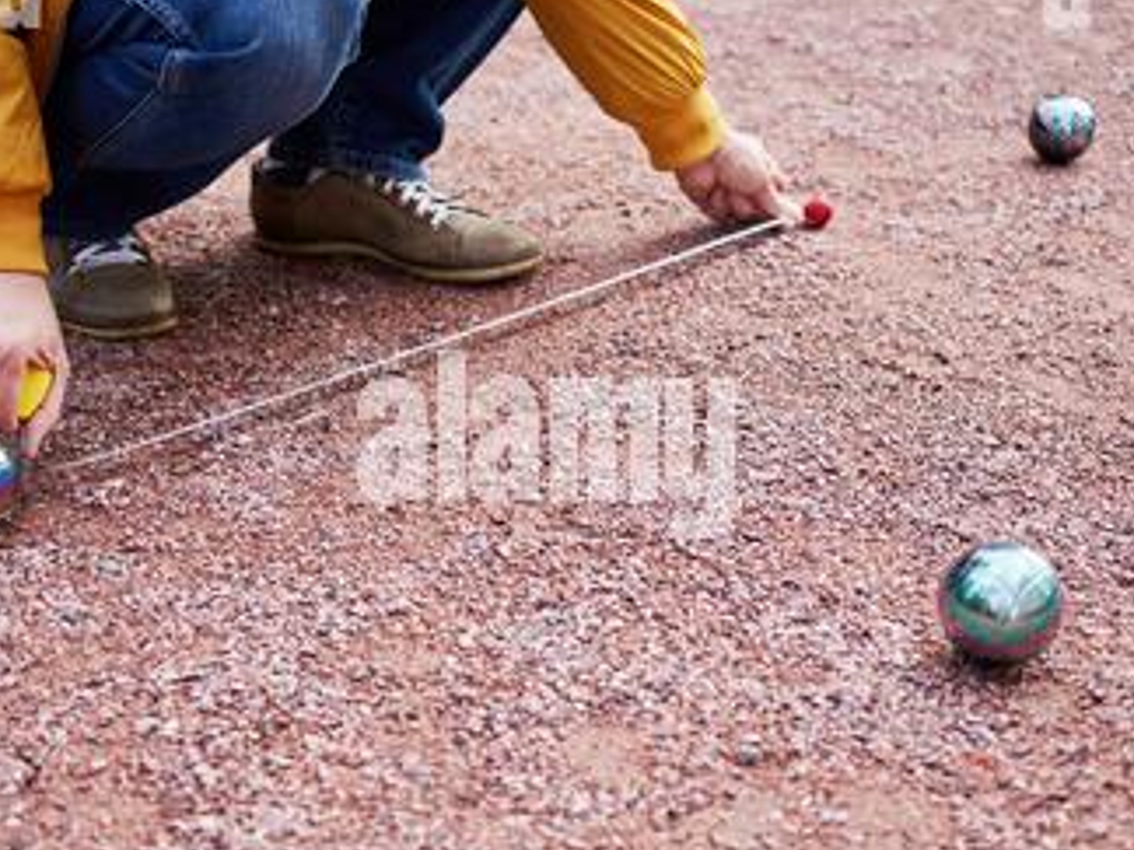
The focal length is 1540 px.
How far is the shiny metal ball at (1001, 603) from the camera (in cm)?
197.2
